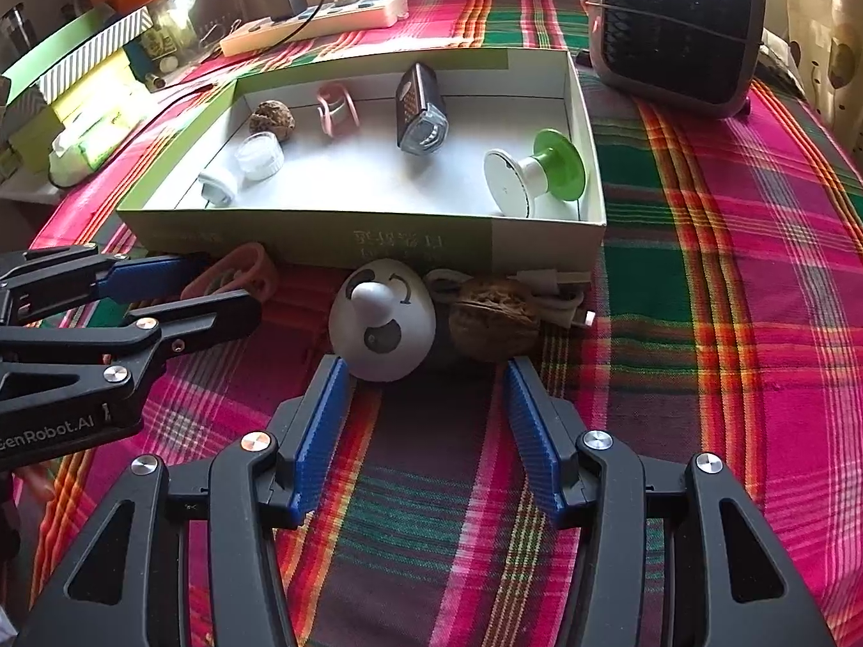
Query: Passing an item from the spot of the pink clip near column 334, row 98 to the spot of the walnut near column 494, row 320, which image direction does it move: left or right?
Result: right
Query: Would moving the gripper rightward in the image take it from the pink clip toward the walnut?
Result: yes
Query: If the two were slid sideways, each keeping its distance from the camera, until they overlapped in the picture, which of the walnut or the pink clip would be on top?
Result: the walnut
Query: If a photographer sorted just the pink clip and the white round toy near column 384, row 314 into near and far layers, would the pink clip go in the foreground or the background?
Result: the background
